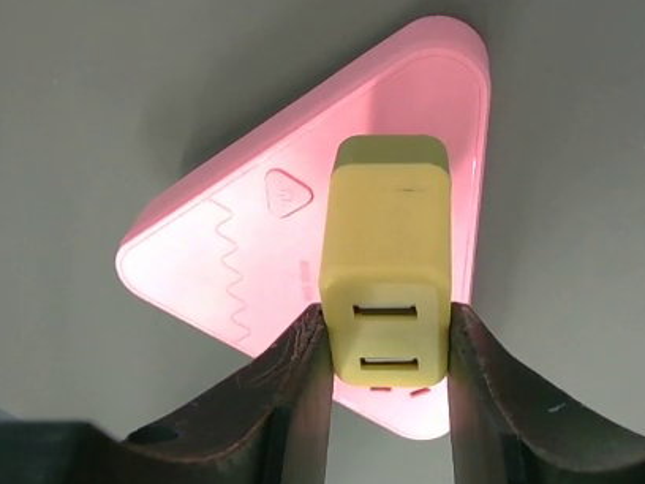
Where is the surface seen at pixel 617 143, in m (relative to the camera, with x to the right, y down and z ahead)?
(0.089, -0.030, 0.178)

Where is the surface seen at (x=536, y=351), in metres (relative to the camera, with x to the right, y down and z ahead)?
(0.083, 0.043, 0.232)

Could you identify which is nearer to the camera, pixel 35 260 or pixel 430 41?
pixel 430 41

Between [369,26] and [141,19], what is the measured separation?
8.1 cm

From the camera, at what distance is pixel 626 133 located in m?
0.175

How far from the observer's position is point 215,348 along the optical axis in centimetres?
29.8

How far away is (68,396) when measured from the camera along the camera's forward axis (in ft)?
1.210

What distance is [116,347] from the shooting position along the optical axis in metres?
0.326

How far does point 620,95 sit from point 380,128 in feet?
0.233

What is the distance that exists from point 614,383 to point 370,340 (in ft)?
0.512

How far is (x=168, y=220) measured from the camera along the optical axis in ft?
0.638

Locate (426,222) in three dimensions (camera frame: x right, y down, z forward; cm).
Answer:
(2.2, -0.4, 13.2)

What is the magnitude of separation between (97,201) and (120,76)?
2.49 inches

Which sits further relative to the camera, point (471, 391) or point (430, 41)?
point (430, 41)

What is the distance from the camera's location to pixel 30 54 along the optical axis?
0.241m

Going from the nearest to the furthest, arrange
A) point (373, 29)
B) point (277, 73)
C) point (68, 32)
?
point (373, 29)
point (277, 73)
point (68, 32)

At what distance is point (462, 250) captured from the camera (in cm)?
18.9

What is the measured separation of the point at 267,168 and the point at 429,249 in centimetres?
6.8

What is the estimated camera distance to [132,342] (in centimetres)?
31.9

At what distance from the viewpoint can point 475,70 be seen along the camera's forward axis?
157 mm

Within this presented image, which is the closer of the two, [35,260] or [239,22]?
[239,22]

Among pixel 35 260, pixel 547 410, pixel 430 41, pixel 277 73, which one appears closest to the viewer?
pixel 547 410

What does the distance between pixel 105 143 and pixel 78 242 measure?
61mm
